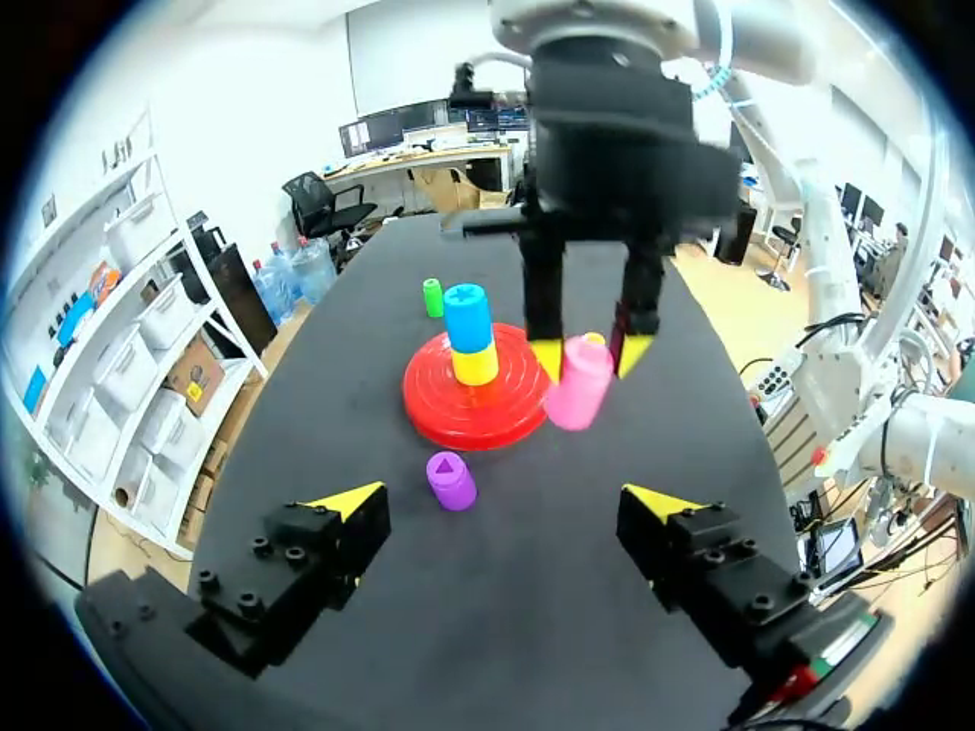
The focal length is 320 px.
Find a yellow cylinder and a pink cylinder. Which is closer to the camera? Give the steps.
Yellow cylinder: at (476, 364), depth: about 31.7 cm
Pink cylinder: at (579, 383), depth: about 19.8 cm
Comparison: 19.8 < 31.7
Closer: pink cylinder
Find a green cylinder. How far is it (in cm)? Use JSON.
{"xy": [434, 297], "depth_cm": 44.2}
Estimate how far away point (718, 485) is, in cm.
25.5
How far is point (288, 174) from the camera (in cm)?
168.3
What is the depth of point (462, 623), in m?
0.197
